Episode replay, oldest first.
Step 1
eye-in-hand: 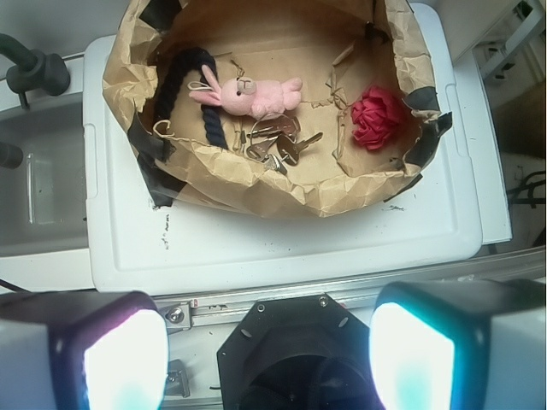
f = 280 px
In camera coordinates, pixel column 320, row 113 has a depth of 30.2 cm.
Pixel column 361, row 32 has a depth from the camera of 30.1 cm.
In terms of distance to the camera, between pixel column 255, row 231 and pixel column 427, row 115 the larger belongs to pixel column 255, row 231.
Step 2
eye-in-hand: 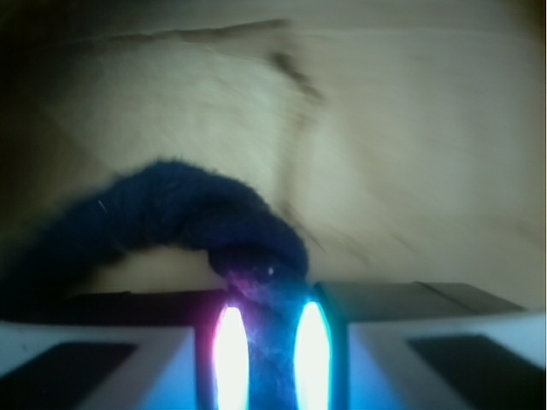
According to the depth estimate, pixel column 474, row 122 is 9.7 cm from the camera.
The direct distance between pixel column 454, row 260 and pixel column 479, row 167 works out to 3.4 cm.
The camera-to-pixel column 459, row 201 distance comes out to 9.5 cm.
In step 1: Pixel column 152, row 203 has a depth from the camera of 29.3 cm.
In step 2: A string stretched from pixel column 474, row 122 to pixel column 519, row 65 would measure 3.6 cm.
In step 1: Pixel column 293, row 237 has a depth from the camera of 28.7 cm.
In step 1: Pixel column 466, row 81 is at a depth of 29.8 cm.
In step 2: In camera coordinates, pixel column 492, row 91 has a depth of 9.8 cm.
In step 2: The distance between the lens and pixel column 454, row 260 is 9.4 cm.
